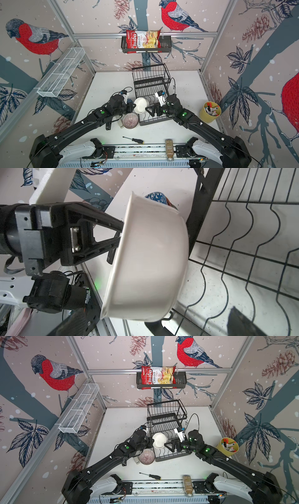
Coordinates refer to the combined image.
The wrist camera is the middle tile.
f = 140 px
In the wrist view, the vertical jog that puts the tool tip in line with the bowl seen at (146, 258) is 3 centimeters up.
